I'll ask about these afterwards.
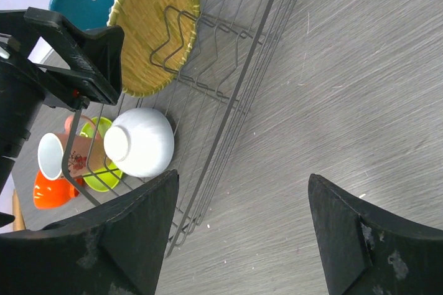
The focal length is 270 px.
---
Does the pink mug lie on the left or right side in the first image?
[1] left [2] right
[1] left
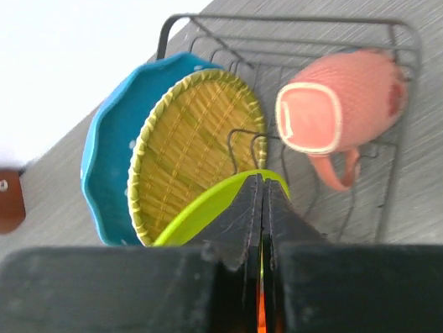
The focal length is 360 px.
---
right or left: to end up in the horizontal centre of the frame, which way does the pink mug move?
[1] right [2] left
[2] left
